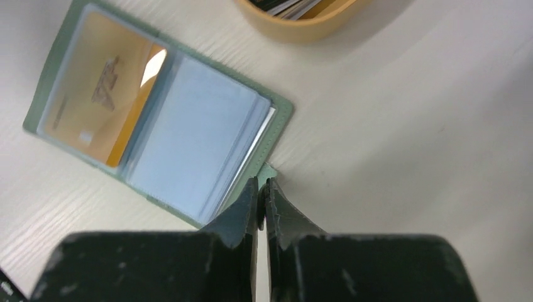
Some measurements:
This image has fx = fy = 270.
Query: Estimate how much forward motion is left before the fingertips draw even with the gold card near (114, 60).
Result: That'd be 0.071 metres.
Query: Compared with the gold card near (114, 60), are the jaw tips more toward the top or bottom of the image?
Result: The jaw tips are nearer the bottom of the image than the gold card near (114, 60).
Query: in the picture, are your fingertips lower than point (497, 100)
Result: Yes.
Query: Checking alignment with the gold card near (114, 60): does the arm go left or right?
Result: Left.
